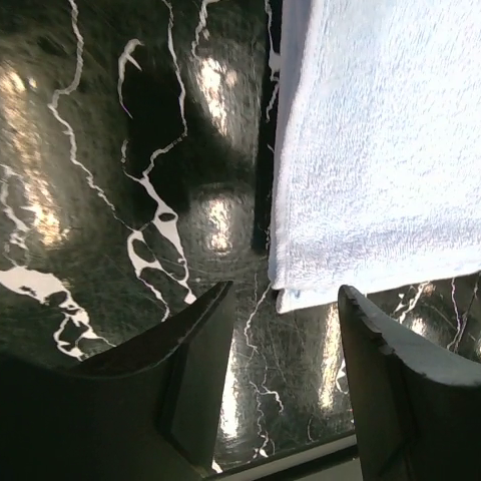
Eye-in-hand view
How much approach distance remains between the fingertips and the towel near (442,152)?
About 0.084 metres.
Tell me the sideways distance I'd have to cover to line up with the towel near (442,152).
Right 0.079 metres.
